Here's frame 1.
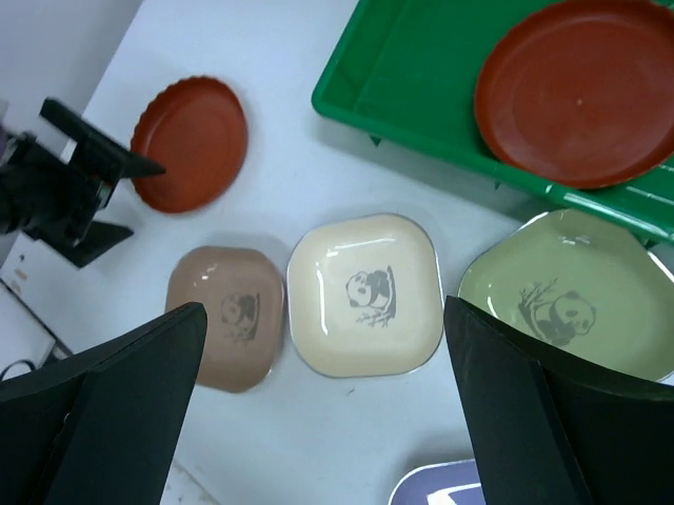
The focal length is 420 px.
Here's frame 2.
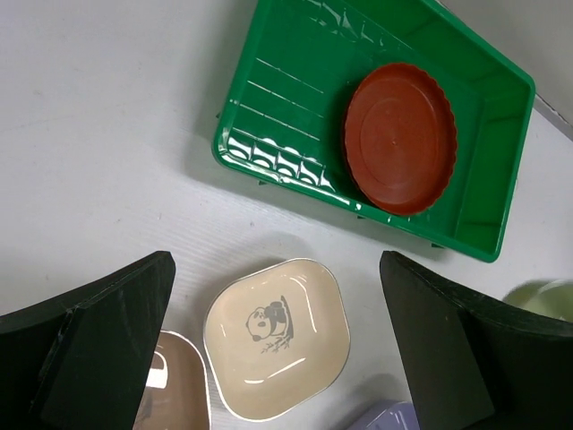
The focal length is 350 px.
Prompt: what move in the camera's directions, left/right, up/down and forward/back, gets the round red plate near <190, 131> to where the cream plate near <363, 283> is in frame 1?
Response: Right: 20.8 centimeters; down: 18.2 centimeters; back: 10.7 centimeters

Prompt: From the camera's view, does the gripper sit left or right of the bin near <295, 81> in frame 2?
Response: Left

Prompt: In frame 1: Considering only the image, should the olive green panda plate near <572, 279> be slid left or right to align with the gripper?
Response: Left

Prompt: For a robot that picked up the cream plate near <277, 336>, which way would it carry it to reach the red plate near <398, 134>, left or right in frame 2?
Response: Right

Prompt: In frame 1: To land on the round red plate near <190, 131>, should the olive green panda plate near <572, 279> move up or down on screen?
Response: Up

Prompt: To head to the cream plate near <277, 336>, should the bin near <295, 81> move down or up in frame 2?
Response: Down

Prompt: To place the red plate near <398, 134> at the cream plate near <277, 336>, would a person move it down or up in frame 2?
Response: Down

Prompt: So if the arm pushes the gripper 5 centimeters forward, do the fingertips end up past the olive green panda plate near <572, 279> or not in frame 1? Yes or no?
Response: No

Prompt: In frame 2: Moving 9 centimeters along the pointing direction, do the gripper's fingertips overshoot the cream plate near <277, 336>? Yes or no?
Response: Yes

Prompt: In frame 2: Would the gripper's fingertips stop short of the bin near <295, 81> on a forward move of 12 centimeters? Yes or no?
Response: Yes

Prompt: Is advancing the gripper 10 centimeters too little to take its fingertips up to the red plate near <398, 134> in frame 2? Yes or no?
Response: Yes

